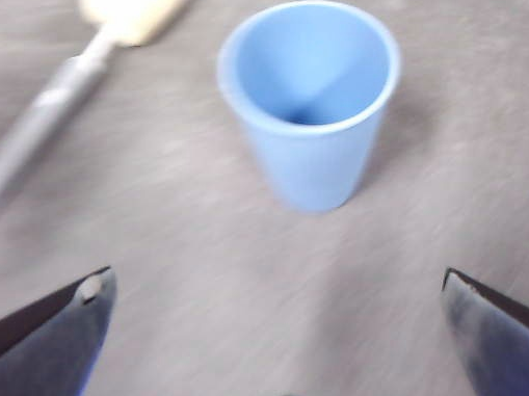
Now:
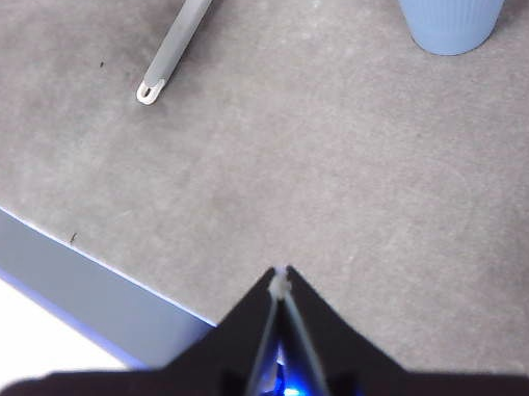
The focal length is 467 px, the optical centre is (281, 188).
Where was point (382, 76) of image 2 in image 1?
[245, 231]
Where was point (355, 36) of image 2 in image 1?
[216, 184]
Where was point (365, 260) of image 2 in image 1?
out of view
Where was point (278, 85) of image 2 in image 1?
[123, 234]
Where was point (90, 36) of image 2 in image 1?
out of view
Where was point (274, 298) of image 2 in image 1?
on the gripper
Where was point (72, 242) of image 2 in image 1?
out of view
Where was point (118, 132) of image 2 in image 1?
out of view
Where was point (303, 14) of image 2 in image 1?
[159, 154]
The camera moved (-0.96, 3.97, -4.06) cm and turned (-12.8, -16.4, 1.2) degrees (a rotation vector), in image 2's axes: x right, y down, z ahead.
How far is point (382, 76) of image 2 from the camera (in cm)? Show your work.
Same point in image 1: (245, 231)
Lens distortion: small
With the camera's turn undone = (245, 231) rotated by (12.8, 16.4, -1.2) degrees = (381, 125)
Shift in y = 125 - 76 = 49 px
Pixels from centre = 125 - 188 = -63 px
Depth = (focal length * move down - pixels from centre * move ahead) / shift = (467 * 3.97 - (-63) * (-4.06)) / 49 = (1853.99 - 255.78) / 49 = 1598.21 / 49 = 32.6 cm
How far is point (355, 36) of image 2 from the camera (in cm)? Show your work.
Same point in image 1: (216, 184)
Lens distortion: small
With the camera's turn undone = (216, 184) rotated by (12.8, 16.4, -1.2) degrees = (350, 77)
Shift in y = 77 - 36 = 41 px
Pixels from centre = 77 - 188 = -111 px
Depth = (focal length * move down - pixels from centre * move ahead) / shift = (467 * 3.97 - (-111) * (-4.06)) / 41 = (1853.99 - 450.66) / 41 = 1403.33 / 41 = 34.2 cm
